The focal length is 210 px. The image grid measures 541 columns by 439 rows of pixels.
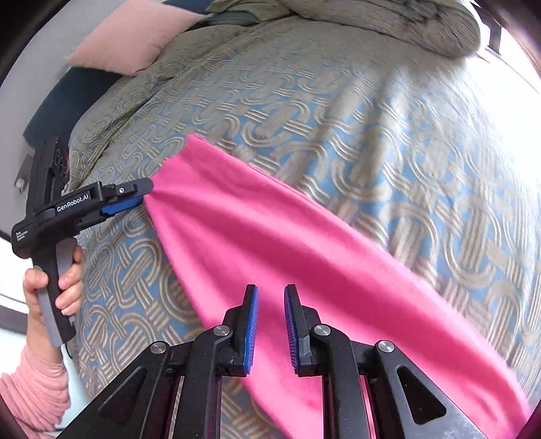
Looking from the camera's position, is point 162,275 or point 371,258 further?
point 162,275

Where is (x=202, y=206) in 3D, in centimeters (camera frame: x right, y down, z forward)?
(-6.3, -2.8, 18.3)

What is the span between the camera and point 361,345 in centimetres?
7.0

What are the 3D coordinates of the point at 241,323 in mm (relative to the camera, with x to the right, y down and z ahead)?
(-12, 36, 81)

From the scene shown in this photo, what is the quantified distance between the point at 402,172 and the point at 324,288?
0.420 feet

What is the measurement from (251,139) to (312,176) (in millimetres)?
90

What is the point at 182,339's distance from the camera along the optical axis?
0.15 meters

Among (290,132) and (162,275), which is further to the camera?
(290,132)

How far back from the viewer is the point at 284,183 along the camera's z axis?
0.595 ft

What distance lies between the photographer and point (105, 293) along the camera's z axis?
0.636ft

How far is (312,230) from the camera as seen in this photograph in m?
0.15

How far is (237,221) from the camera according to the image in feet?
0.55

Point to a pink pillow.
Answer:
(135, 37)

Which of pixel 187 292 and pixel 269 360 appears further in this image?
pixel 187 292

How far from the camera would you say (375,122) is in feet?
0.59

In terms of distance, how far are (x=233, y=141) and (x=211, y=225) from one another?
0.362ft

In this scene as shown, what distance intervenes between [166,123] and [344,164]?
0.31 metres

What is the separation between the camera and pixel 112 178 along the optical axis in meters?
0.29
